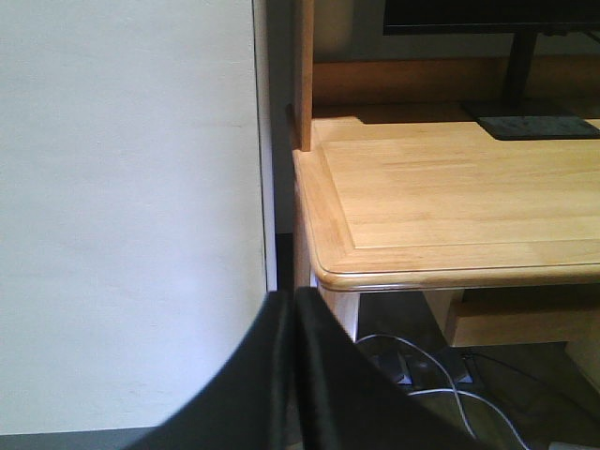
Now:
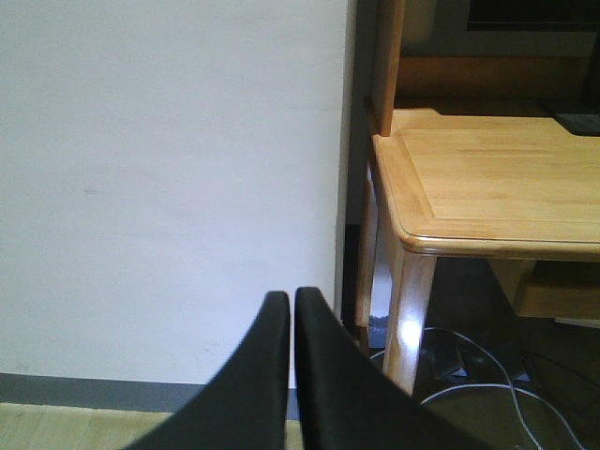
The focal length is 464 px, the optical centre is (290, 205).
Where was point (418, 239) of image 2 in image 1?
[337, 276]
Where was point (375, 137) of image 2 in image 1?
[295, 152]
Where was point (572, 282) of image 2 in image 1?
[503, 308]
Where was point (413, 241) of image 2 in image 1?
[332, 279]
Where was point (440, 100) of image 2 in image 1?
[363, 107]
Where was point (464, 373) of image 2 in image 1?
[408, 381]
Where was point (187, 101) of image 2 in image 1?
[77, 122]
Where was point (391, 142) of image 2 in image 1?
[311, 157]
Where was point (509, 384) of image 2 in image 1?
[453, 388]
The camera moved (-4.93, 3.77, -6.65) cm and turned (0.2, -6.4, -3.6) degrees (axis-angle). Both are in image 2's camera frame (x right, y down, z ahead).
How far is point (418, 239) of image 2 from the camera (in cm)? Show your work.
In image 1: (337, 276)
Lens distortion: small
Corrected for the turn = (337, 276) rotated by (-0.2, 6.4, 3.6) degrees = (385, 283)
Disparity in y = 283 - 239 = 44 px
Pixels from centre = 283 - 205 = 78 px
Depth = (focal length × move down - pixels from centre × move ahead) / disparity = (464 × 3.77 - 78 × (-6.65)) / 44 = (1749.28 - (-518.7)) / 44 = 2267.98 / 44 = 51.5 cm
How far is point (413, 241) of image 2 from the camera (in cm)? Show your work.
In image 1: (332, 279)
Lens distortion: small
Corrected for the turn = (332, 279) rotated by (-0.2, 6.4, 3.6) degrees = (380, 286)
Disparity in y = 286 - 241 = 45 px
Pixels from centre = 286 - 205 = 81 px
Depth = (focal length × move down - pixels from centre × move ahead) / disparity = (464 × 3.77 - 81 × (-6.65)) / 45 = (1749.28 - (-538.65)) / 45 = 2287.93 / 45 = 50.8 cm
